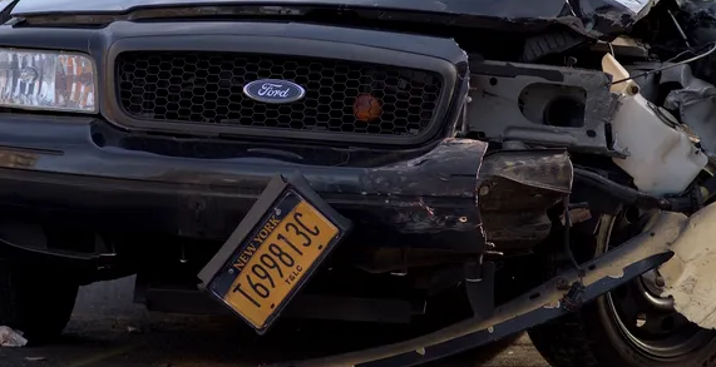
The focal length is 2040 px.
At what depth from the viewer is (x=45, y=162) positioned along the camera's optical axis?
5.10 meters

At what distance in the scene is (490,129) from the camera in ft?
16.6

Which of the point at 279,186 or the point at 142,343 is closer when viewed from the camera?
the point at 279,186

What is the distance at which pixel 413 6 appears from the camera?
5116mm

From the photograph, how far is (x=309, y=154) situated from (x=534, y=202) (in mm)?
562

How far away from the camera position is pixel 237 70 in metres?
5.07

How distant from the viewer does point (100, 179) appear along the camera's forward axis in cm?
503

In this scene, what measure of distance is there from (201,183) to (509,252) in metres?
0.78

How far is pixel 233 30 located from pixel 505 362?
158 centimetres

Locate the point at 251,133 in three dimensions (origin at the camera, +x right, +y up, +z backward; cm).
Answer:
(-26, 12, -502)

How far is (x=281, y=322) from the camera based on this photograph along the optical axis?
6553 mm

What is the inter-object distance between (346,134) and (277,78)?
23 cm

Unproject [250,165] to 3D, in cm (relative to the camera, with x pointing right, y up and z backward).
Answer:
(-26, 4, -493)

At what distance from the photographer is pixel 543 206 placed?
5.00 m

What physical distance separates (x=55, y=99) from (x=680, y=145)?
5.29ft

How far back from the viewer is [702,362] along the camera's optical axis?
225 inches

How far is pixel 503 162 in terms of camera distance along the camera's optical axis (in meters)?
4.95

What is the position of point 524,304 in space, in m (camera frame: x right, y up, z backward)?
(0.42, -0.31, -5.18)

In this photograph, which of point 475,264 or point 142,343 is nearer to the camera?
point 475,264

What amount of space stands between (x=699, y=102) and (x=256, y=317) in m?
1.38

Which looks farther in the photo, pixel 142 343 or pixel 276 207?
pixel 142 343
